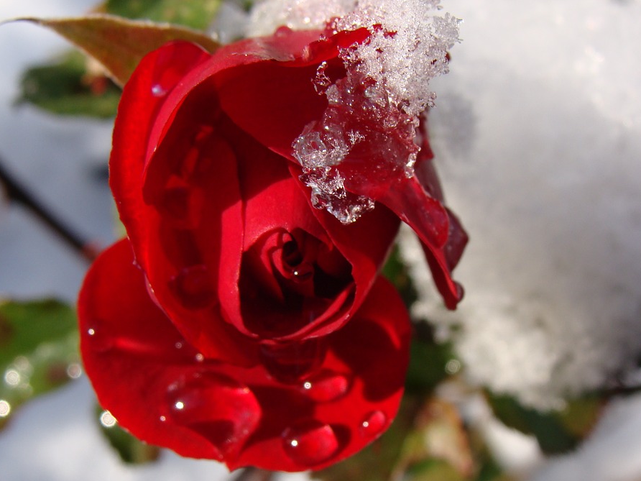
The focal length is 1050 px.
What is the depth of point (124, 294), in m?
0.102
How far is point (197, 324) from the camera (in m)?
0.093
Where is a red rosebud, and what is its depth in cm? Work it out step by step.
Position in the image: (251, 264)
Edge pixels: (233, 43), (266, 466)
Span in pixels = sqrt((266 - 233)^2 + (466 - 43)^2) = 424 px
Actual span ≈ 3.8 cm
Distance from the camera = focal length * actual span / span in pixels = 1050 * 3.8 / 424 = 9.4 cm
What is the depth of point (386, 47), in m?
0.094
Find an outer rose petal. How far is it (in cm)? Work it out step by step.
Position in the image: (233, 392)
Edge pixels: (81, 350), (396, 408)
Span in pixels = sqrt((396 - 81)^2 + (408 - 350)^2) = 320 px
Actual span ≈ 3.1 cm
Distance from the camera = focal length * actual span / span in pixels = 1050 * 3.1 / 320 = 10.2 cm
